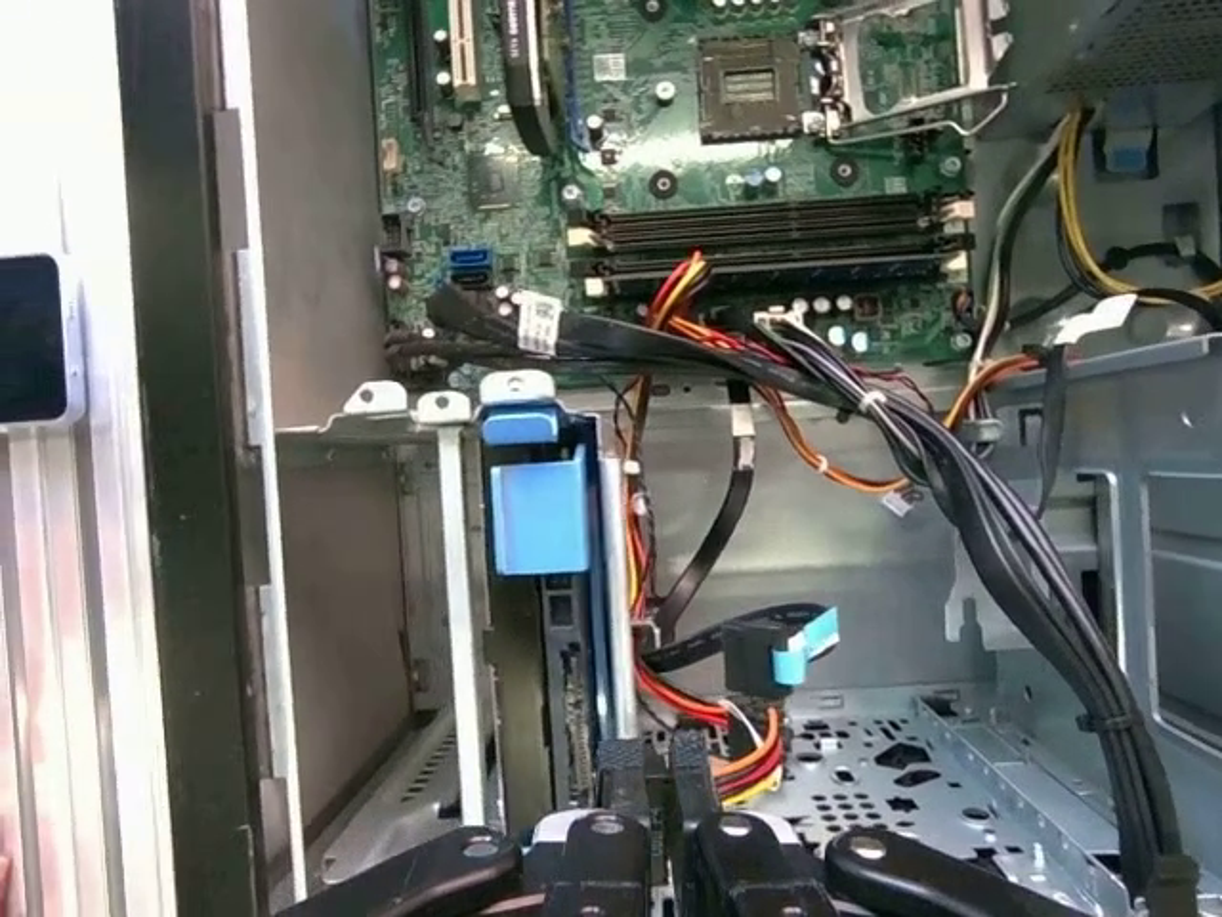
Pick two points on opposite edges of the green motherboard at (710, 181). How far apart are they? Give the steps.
Real size ~ 24.5 cm
Edges: (380, 181), (969, 181)
Apparent size = 969 - 380 = 589 px
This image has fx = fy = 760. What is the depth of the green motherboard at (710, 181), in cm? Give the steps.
Distance from the camera = focal length * real size / apparent size = 760 * 24.5 / 589 = 31.6 cm
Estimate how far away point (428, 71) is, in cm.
31.7
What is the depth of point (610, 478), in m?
0.189
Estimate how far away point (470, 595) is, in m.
0.184
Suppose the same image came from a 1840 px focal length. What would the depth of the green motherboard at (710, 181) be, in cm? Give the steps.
Distance from the camera = focal length * real size / apparent size = 1840 * 24.5 / 589 = 76.5 cm
